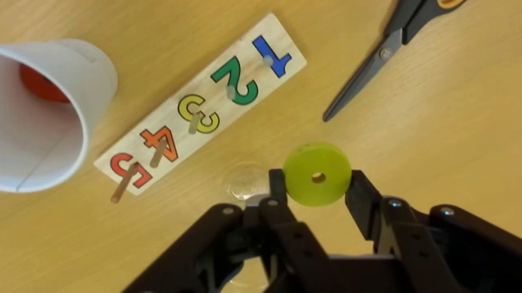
Input: Someone named the side of the scissors that the red-orange disc at x=38, y=84 is on and got it right. Which side did they name, left or right?
Output: Left
Input: In a camera coordinate system whose z axis points into the scene, would the yellow disc at x=316, y=169 sit at a lower z than the white cup?
Output: Yes
Input: If the red-orange disc at x=38, y=84 were shoved to the right across the picture, would it head toward the middle or the edge?
Output: The middle
Input: Would the lens need a longer focus distance for the white cup than for the yellow disc at x=316, y=169?
Output: Yes
Input: To bring the white cup into the middle of the view after focusing on the yellow disc at x=316, y=169, should I tell the operator to pan left or right?
Output: Left
Input: To slide the white cup to the nearest side edge of the photo, which way should it move, right or left?
Output: Left
